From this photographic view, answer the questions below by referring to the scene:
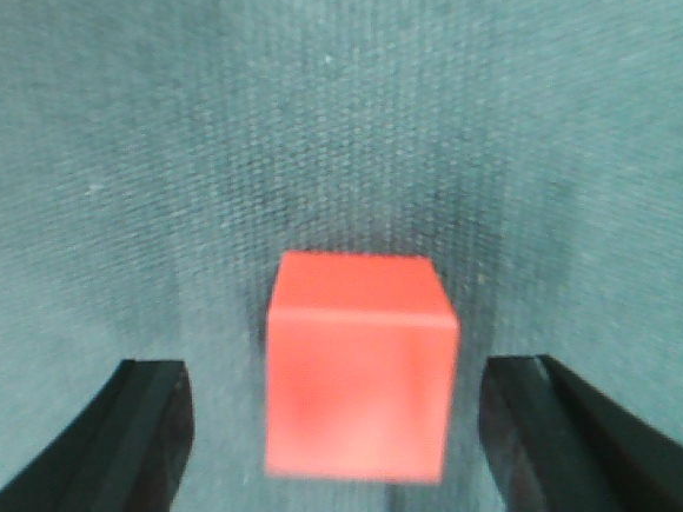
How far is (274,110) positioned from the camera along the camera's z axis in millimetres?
133

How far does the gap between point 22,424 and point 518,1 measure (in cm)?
16.1

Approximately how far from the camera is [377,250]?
0.144 meters

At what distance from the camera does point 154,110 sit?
0.430 feet

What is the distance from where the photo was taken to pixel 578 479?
0.083 metres

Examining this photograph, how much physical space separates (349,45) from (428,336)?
6.6 cm

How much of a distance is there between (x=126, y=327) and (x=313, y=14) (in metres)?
0.090

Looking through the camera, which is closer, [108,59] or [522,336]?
[108,59]

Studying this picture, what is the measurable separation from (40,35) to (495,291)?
0.391 feet

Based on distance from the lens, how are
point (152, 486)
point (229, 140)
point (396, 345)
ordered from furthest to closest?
point (229, 140), point (396, 345), point (152, 486)

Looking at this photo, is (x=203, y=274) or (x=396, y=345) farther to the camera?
(x=203, y=274)

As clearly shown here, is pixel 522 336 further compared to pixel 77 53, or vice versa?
pixel 522 336

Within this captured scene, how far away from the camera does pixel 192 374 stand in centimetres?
15.2

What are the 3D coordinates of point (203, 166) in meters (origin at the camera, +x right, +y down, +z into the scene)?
(-0.032, -0.021, 0.136)

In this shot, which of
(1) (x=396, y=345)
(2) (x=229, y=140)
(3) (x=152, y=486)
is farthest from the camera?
(2) (x=229, y=140)

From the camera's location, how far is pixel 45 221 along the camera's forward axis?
139 mm

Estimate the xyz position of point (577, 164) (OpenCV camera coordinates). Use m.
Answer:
(0.054, -0.021, 0.134)

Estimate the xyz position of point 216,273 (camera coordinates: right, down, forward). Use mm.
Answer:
(-31, 4, 144)

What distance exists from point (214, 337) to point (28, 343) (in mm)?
48

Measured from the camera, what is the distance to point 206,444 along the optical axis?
158mm

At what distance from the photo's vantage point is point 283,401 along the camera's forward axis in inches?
4.59

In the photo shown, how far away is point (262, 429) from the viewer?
15.7 cm

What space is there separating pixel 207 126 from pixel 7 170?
0.156ft
